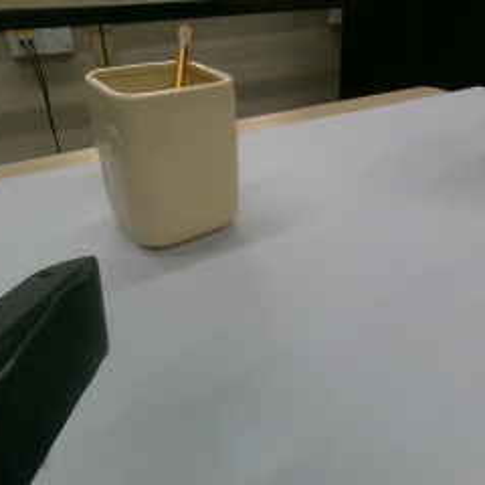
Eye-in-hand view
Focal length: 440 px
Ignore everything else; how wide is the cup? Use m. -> 0.091
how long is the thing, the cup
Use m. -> 0.135
